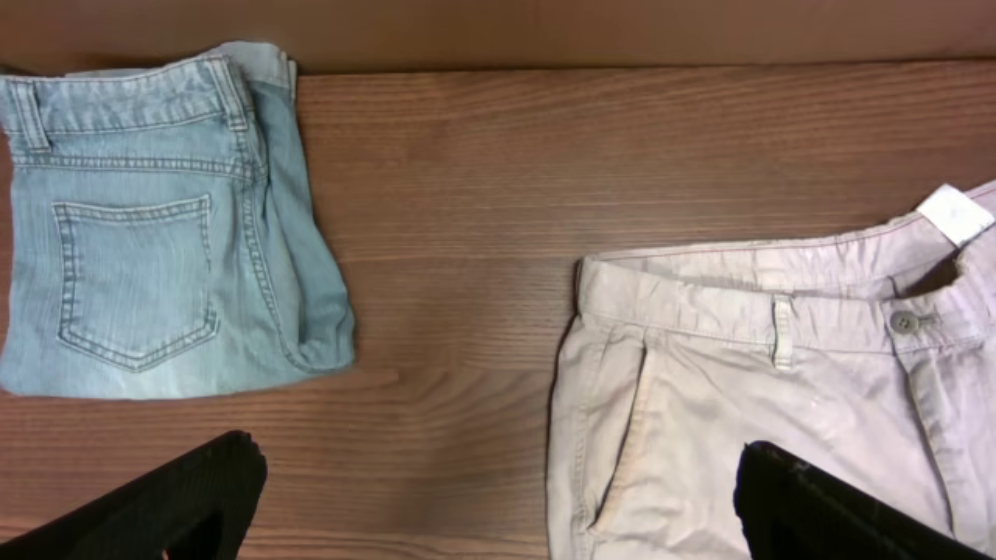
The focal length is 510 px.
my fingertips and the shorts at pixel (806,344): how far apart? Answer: 0.372 meters
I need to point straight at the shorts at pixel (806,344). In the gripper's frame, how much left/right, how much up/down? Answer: 0.234 meters to the right, 0.139 meters down
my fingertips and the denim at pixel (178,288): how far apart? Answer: 0.382 meters
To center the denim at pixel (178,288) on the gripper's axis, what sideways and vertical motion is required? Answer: 0.247 meters to the left, 0.102 meters down
